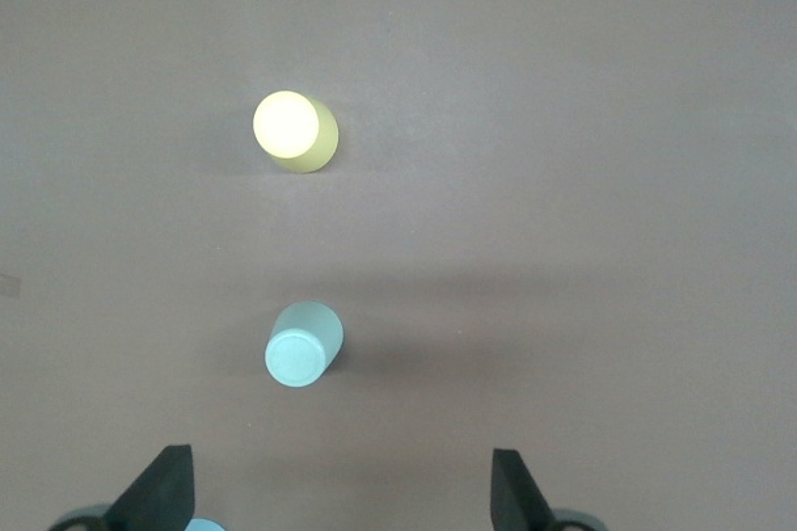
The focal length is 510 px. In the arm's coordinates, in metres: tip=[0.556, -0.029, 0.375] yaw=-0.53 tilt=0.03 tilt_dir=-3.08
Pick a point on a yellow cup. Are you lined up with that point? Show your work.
Yellow cup: pixel (296, 131)
Going straight down, the gripper lands at: (375, 285)
Error right in the image ≈ -0.063 m
Error up in the image ≈ 0.147 m
Image right, in the arm's axes = (cos(yaw), sin(yaw)) = (cos(-0.53), sin(-0.53)) = (0.863, -0.506)
Image up, in the arm's axes = (-sin(yaw), cos(yaw)) = (0.506, 0.863)
Move = error right × image right + error up × image up = -0.063 × (0.863, -0.506) + 0.147 × (0.506, 0.863) = (0.020, 0.159) m
New position = tip + move = (0.556, -0.029) + (0.020, 0.159) = (0.576, 0.130) m
Distance to move = √(0.020² + 0.159²) = 0.160 m
Lined up (within 0.02 m)? 0.160 ≥ 0.02, so no
